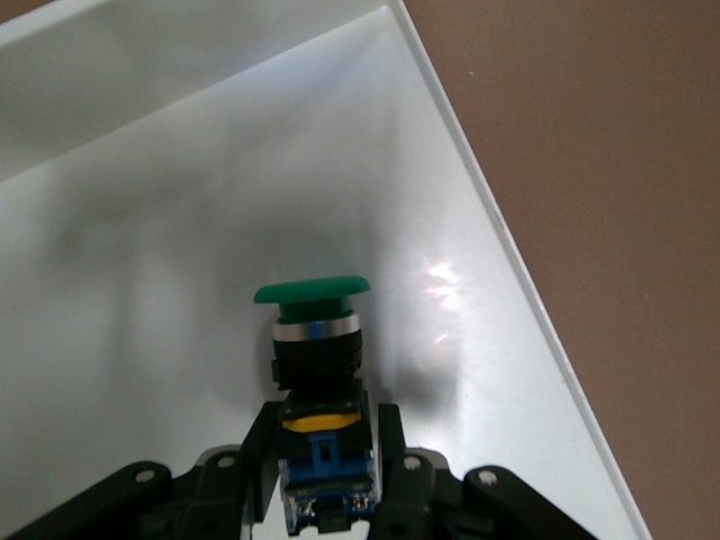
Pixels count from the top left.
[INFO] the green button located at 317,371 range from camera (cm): 13.5
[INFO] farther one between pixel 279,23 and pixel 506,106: pixel 506,106
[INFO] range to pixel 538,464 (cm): 16.5
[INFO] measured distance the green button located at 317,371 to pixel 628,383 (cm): 19.8
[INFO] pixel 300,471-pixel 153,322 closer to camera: pixel 300,471
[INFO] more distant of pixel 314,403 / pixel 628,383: pixel 628,383
